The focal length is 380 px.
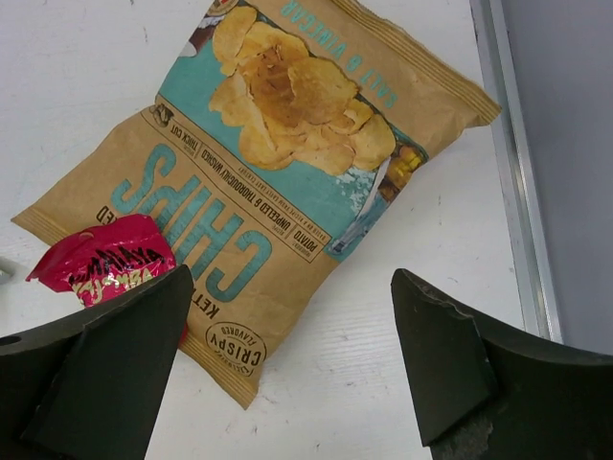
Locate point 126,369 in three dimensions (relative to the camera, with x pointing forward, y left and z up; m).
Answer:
(0.098, 0.047, -0.035)

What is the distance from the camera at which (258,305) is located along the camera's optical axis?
23.8 cm

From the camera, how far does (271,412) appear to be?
29.5 centimetres

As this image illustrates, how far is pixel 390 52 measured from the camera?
23.3 cm

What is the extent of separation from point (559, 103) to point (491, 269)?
0.463ft

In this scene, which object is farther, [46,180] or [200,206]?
[46,180]

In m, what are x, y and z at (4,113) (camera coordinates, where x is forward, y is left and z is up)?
(0.295, 0.241, 0.097)

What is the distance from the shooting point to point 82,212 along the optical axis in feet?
0.83

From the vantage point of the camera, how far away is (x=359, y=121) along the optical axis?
0.22 metres

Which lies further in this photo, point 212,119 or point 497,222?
point 497,222

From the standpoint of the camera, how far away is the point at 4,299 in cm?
29.2

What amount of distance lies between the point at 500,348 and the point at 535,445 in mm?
16

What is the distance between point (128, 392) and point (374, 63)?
216 mm

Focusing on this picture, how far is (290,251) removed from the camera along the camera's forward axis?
23.0 cm

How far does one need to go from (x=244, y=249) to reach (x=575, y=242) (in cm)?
26.0

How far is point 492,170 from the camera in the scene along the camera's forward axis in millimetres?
304

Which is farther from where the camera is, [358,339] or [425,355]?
[358,339]

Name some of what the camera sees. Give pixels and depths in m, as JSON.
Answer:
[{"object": "small red packet", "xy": [101, 266], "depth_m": 0.238}]
